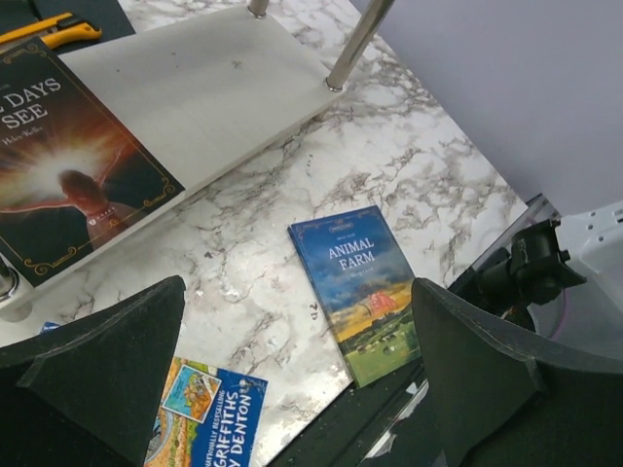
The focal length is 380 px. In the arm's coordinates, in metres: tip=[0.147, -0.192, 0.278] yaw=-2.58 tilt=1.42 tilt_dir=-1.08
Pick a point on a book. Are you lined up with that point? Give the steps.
Book: at (357, 269)
Going straight down, the gripper lands at: (202, 385)
Offset right in the picture ≈ 0.177 m
Offset up in the picture ≈ 0.153 m
Picture right, in the arm's axes = (cos(yaw), sin(yaw)) = (cos(-2.58), sin(-2.58)) = (-0.846, -0.533)
Picture up, in the arm's axes = (-sin(yaw), cos(yaw)) = (0.533, -0.846)
Move = offset right · picture right + offset up · picture up = 0.177 · (-0.846, -0.533) + 0.153 · (0.533, -0.846) = (-0.068, -0.224) m
New position = tip + move = (0.147, -0.192) + (-0.068, -0.224) = (0.079, -0.416) m
Distance to move = √((-0.068)² + (-0.224)²) = 0.234 m
Lined up (within 0.02 m)? 0.234 ≥ 0.02, so no
